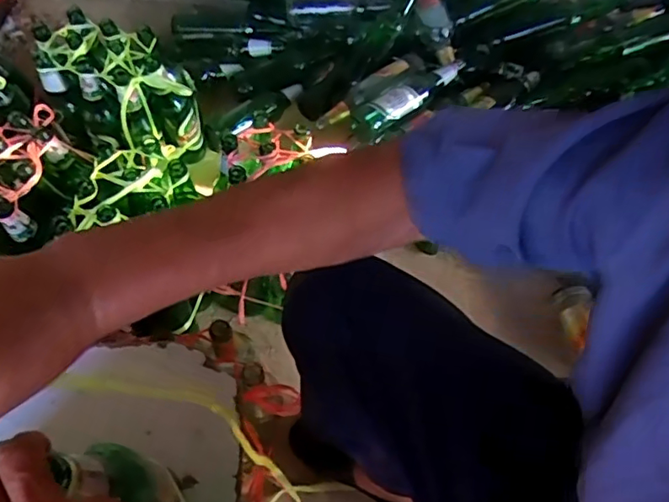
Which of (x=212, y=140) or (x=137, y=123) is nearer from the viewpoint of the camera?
(x=137, y=123)

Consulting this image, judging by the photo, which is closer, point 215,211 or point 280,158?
point 215,211

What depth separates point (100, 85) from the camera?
2.929ft

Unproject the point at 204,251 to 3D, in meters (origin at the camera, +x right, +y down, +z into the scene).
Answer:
(-0.074, 0.000, 0.309)

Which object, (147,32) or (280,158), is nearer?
(280,158)

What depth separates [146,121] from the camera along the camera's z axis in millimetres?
914

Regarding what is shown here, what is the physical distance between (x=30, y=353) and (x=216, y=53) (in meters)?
1.040

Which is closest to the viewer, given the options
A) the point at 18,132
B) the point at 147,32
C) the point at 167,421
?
the point at 167,421

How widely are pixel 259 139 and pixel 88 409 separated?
46.5 cm

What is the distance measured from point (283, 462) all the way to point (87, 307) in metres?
0.579

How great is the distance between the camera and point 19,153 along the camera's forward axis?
2.565 feet

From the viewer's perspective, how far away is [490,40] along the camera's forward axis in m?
1.154

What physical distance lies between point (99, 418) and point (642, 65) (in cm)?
108.5

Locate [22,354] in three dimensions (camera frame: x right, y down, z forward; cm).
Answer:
(-15.3, 5.0, 26.7)

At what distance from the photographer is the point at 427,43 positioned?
3.839ft

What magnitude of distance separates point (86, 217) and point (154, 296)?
495mm

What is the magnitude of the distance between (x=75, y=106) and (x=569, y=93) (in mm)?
906

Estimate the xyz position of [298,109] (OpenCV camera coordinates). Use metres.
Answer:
(-0.075, -0.298, 1.147)

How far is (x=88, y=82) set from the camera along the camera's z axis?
884 millimetres

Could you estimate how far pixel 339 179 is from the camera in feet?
1.114

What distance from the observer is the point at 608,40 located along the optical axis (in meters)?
1.105

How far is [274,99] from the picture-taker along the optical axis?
3.770 ft

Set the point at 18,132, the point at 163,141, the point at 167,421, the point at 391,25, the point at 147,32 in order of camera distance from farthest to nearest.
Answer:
the point at 391,25 → the point at 163,141 → the point at 147,32 → the point at 18,132 → the point at 167,421
